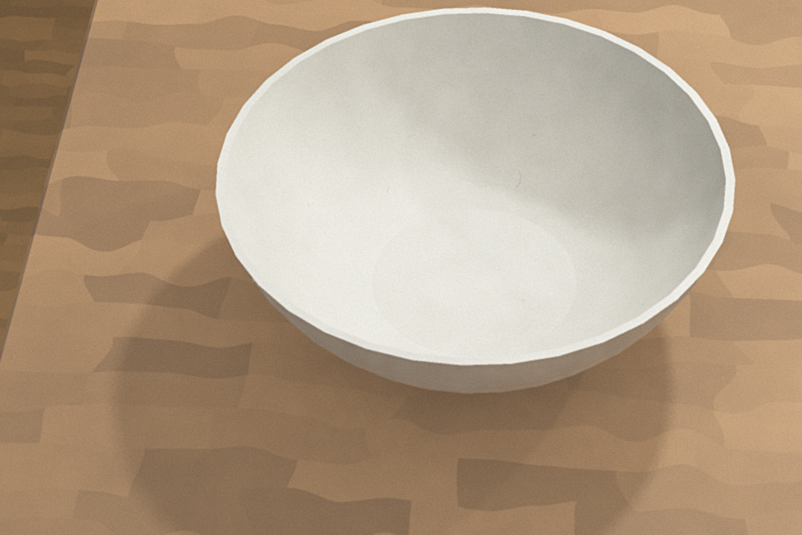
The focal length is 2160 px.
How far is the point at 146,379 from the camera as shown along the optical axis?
755 mm

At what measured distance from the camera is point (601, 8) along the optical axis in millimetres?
892

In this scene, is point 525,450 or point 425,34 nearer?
point 525,450

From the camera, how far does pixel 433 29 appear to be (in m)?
0.802

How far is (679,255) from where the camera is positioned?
749 millimetres

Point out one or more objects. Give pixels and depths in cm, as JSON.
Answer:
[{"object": "bowl", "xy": [474, 196], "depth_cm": 80.8}]

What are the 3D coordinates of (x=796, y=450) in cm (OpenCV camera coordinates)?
(13.3, 6.2, 72.6)

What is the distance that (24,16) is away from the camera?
228.8 cm

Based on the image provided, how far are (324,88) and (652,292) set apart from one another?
0.144 m

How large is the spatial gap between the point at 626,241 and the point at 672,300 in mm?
86

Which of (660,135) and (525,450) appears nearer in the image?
(525,450)

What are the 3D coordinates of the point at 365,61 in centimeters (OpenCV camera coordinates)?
(-1.3, -7.6, 79.9)

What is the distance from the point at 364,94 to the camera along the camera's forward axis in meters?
0.802

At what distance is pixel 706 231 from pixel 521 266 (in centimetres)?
7.7

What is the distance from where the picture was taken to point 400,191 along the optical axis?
807 mm

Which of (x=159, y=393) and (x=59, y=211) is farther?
(x=59, y=211)

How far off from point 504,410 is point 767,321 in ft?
0.338

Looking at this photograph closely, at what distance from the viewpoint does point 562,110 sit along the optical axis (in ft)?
2.639
